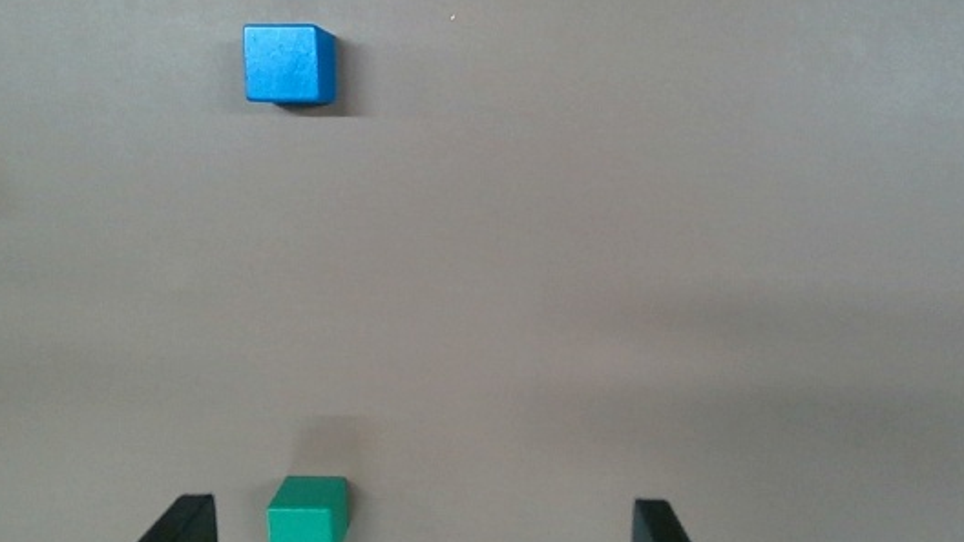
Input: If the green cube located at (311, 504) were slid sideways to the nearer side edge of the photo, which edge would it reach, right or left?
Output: left
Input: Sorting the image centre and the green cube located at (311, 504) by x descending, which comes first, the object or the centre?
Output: the centre
